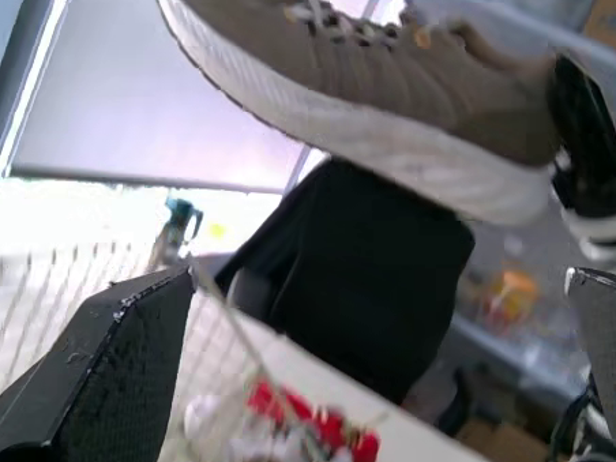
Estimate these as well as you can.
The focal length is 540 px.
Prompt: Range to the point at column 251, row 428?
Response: 48.4 cm

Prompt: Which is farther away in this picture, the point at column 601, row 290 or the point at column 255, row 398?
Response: the point at column 255, row 398

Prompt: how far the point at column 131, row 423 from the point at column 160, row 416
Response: 1.1 cm

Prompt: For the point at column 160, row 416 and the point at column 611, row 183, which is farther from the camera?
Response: the point at column 611, row 183

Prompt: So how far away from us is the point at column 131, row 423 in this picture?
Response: 7.3 cm

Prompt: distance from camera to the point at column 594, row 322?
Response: 9.2 cm

